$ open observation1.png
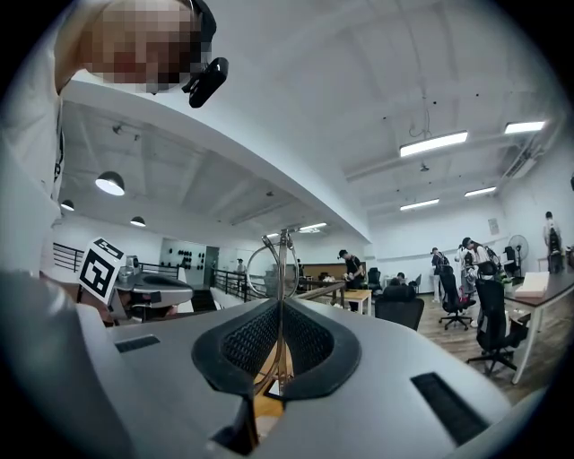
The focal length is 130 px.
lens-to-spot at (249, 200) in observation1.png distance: 4.78 meters
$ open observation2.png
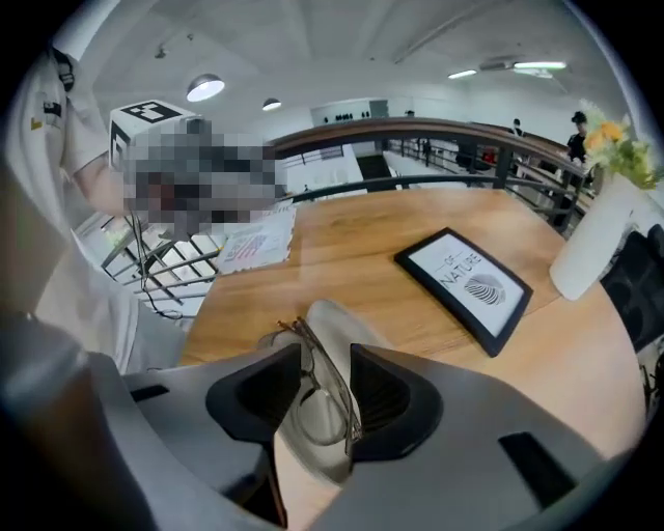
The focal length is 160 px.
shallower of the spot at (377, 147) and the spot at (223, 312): the spot at (223, 312)
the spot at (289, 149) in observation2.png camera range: 0.47 meters
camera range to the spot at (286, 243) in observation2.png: 0.37 meters
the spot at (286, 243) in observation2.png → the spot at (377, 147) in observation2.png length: 7.82 meters
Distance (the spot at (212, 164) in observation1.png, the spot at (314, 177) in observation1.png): 2.74 meters
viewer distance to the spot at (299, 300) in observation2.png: 0.26 meters
